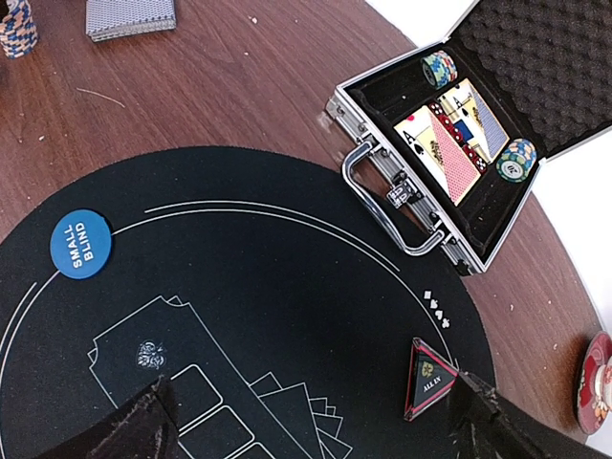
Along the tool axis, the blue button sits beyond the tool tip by 10.4 centimetres.
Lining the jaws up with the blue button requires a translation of 16.0 centimetres left and 0.4 centimetres up.
